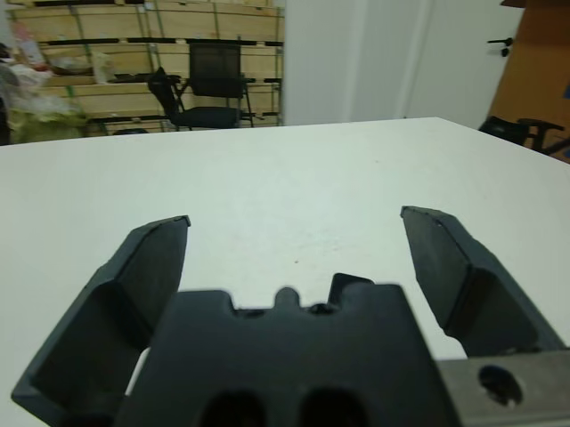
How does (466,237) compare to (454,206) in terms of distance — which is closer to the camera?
(466,237)

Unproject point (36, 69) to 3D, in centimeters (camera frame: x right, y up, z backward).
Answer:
(-209.6, 129.4, -205.6)

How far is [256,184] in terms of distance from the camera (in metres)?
0.327

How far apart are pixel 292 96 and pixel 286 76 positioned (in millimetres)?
169

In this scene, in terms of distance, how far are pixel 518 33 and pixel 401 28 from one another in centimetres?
98.2

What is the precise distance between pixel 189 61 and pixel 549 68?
2317 mm

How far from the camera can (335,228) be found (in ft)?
0.837

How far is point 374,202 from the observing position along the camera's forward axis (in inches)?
11.76

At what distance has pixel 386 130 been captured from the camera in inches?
21.82

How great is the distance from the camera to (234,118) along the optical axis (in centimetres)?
197.4

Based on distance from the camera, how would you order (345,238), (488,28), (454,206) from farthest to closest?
1. (488,28)
2. (454,206)
3. (345,238)

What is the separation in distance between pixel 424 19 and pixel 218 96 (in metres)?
1.820

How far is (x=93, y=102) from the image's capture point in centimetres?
205.0

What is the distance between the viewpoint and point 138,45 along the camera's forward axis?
2181mm

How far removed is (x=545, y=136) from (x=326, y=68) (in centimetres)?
171.9

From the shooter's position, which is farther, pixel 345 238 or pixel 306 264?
pixel 345 238

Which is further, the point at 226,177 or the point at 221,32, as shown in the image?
the point at 221,32

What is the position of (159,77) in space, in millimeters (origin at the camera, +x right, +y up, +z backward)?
(-942, 1056, -1841)

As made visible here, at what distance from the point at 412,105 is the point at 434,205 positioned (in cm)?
264.1

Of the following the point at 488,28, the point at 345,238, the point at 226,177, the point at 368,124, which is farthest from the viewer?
the point at 488,28

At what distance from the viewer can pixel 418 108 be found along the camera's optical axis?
95.69 inches

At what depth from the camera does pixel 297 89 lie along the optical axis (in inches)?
92.85

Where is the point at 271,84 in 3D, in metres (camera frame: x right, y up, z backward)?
(-0.213, 1.331, -2.431)
